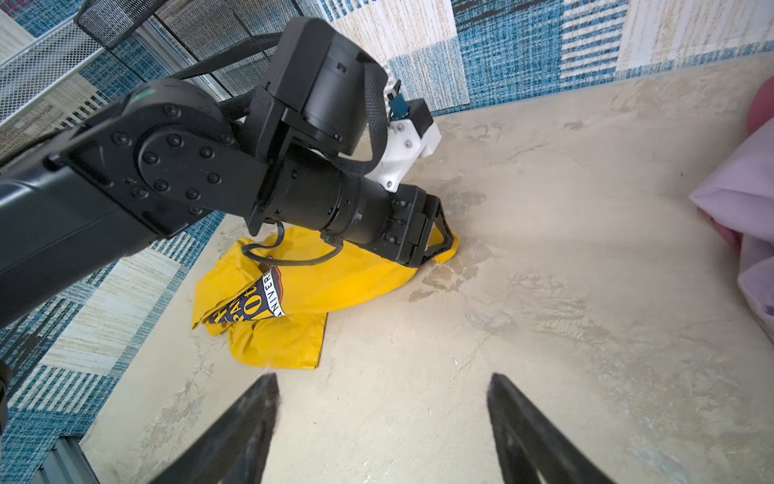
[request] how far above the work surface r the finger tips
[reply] 9 inches.
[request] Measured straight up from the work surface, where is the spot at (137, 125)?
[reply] 12 inches.
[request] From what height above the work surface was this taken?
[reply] 12 inches.
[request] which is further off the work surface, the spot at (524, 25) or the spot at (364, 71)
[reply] The spot at (364, 71).
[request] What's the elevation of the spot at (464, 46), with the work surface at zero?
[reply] 3 inches.
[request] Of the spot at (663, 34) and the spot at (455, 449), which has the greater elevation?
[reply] The spot at (663, 34).
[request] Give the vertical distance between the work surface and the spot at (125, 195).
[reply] 11 inches.
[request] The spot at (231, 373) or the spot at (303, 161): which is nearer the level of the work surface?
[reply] The spot at (231, 373).
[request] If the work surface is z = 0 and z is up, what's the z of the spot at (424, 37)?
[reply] 5 inches.
